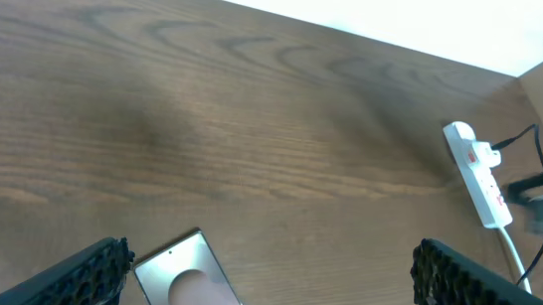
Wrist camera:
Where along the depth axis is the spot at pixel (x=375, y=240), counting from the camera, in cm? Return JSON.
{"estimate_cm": 46.0}
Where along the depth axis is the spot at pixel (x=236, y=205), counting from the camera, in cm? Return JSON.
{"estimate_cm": 39.4}
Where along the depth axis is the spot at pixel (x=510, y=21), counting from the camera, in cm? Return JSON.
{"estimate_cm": 70.2}
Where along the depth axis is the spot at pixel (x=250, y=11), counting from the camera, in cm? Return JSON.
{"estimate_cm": 55.8}
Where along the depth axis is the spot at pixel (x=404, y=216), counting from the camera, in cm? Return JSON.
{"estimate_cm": 50.4}
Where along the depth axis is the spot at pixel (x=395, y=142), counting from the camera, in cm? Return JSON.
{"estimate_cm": 57.1}
